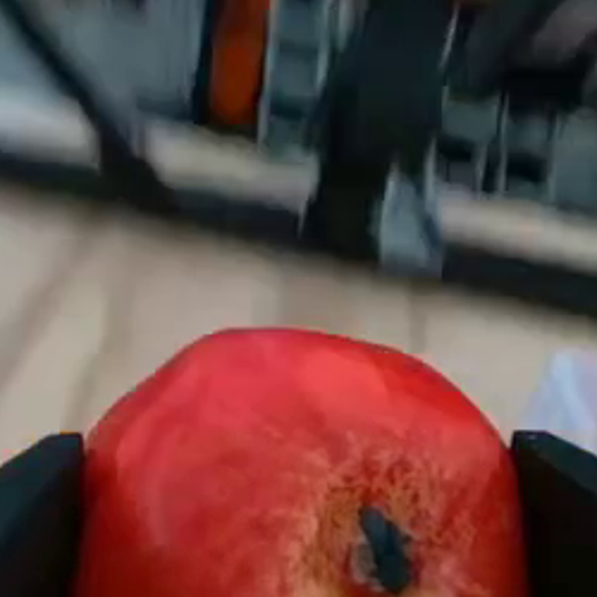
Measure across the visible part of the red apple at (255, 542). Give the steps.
Actual size ≈ 5.1 cm
Edges: (84, 542), (521, 542)
Size in the image = 521 - 84 = 437 px
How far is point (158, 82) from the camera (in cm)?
271.9
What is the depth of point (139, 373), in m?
0.464
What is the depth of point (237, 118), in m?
2.676
